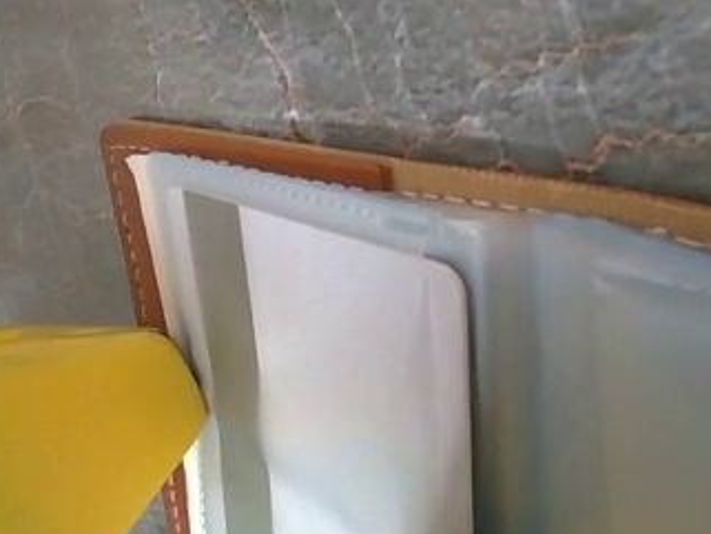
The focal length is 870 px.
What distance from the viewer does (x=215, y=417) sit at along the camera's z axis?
12.7cm

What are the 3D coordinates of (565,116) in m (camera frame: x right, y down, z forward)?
(0.018, -0.013, 0.074)

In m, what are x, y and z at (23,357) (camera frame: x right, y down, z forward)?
(-0.039, 0.011, 0.109)

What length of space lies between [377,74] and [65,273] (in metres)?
0.090

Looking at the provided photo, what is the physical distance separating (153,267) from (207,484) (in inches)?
1.33

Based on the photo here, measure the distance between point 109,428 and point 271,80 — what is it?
0.049m

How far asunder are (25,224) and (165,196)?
55 mm

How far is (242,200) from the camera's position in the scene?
109mm

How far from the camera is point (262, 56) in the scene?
0.332 feet

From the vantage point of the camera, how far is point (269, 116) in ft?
0.340

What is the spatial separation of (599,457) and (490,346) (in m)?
0.014

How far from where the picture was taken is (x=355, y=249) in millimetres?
94

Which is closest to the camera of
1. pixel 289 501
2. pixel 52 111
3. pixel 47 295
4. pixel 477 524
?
pixel 477 524

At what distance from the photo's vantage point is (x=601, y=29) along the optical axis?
0.069 meters

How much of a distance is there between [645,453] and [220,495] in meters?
0.075

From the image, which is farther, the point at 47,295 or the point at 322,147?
the point at 47,295

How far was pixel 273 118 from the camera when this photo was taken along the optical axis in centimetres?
10.3

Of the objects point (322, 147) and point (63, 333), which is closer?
point (322, 147)

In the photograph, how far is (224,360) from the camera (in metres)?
0.120

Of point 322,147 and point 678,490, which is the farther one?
point 322,147

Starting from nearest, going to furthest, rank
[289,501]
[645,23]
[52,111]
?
[645,23], [289,501], [52,111]

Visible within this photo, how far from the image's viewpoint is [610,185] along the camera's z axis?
0.240 feet

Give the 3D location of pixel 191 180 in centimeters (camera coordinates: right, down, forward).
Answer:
(-2.1, -1.1, 11.6)
